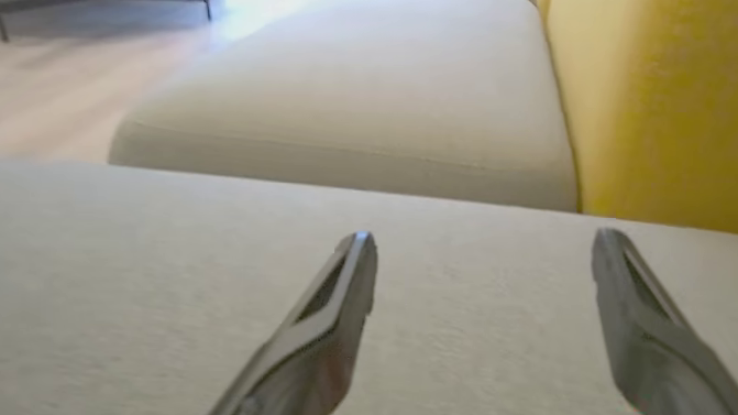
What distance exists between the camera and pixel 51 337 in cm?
31.1

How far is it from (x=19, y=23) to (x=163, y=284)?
2.406 metres

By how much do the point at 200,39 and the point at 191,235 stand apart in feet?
6.641

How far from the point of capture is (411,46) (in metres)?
0.902

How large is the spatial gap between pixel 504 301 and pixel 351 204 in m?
0.159

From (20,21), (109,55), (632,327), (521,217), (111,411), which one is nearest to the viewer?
(632,327)

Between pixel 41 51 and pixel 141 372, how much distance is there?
2.090 metres

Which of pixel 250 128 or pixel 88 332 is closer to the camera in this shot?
pixel 88 332

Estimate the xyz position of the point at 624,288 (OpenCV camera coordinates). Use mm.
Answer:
(42, 14, 84)

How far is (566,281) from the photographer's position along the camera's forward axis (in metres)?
0.346

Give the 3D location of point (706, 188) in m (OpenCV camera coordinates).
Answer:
(0.349, -0.019, 0.512)

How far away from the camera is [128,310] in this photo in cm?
32.7

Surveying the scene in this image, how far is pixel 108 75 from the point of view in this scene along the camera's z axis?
1.854 meters

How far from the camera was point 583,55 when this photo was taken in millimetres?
757

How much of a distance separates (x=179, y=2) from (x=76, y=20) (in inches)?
19.44

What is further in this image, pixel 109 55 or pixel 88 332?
pixel 109 55

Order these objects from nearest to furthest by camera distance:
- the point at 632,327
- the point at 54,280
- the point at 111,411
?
the point at 632,327 → the point at 111,411 → the point at 54,280

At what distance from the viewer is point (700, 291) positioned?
338 millimetres

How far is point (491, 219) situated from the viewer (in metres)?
0.416

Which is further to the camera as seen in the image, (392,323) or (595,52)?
(595,52)

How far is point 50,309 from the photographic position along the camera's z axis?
33.1cm

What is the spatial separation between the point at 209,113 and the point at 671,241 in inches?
20.65

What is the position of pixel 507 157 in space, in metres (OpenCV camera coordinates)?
(0.161, -0.058, 0.619)
